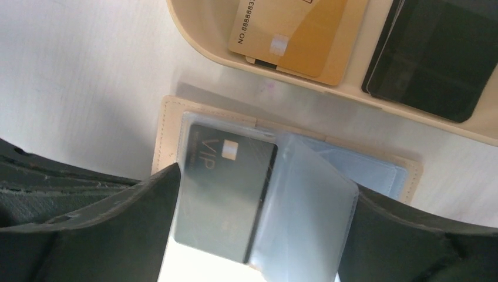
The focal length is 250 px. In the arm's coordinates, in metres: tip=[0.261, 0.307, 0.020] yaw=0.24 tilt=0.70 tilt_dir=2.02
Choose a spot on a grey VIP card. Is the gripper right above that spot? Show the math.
Grey VIP card: pixel (229, 158)
Where the gripper would land: (249, 168)
Offset right in the image ≈ -0.013 m
Offset up in the image ≈ 0.006 m
Image right, in the arm's axes = (cos(yaw), sin(yaw)) = (cos(0.24), sin(0.24)) = (0.971, 0.238)
Image up, in the arm's axes = (-sin(yaw), cos(yaw)) = (-0.238, 0.971)
Move = offset right * image right + offset up * image up = -0.013 * (0.971, 0.238) + 0.006 * (-0.238, 0.971) = (-0.014, 0.003) m
Goal = tip + move = (0.261, 0.307) + (-0.014, 0.003) = (0.247, 0.310) m
Distance to move = sqrt((-0.014)^2 + 0.003^2) = 0.014 m
Lined up (within 0.02 m)? 0.014 < 0.02, so yes
